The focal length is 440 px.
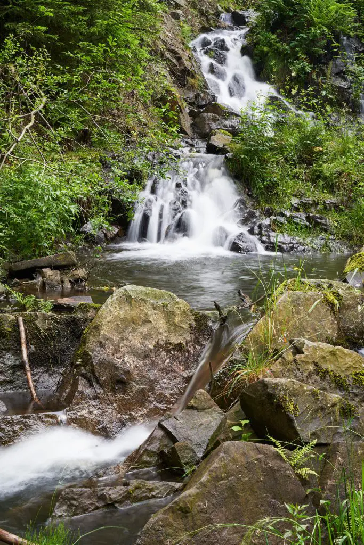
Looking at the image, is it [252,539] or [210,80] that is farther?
[210,80]

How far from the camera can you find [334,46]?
18.0m

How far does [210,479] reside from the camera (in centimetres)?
220

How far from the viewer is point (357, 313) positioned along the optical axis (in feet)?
13.5

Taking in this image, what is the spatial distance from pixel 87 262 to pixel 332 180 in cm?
760

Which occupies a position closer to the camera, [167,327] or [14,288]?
[167,327]

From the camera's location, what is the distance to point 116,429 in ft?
11.9

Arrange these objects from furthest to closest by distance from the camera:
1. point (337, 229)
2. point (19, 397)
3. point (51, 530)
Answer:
1. point (337, 229)
2. point (19, 397)
3. point (51, 530)

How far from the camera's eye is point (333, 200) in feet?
38.4

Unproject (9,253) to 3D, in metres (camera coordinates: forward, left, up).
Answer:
(6.79, 2.68, 0.29)

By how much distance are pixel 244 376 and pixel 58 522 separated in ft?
5.28

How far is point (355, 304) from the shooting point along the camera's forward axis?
163 inches

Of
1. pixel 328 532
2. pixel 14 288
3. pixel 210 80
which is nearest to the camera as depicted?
pixel 328 532

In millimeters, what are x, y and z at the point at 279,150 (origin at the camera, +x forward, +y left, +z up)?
(12414, -2765, 3468)

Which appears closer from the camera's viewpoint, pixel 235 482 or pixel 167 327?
pixel 235 482

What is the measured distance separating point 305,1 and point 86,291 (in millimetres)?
17454

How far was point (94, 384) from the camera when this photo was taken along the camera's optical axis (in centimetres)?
386

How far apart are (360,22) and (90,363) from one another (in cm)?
2083

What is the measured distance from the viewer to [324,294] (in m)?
4.09

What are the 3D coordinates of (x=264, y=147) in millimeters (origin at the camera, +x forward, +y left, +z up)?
(11914, -2233, 3401)

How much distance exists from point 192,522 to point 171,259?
713 centimetres

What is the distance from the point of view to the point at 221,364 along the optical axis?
4133 millimetres

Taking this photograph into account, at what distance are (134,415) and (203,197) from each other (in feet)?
28.7
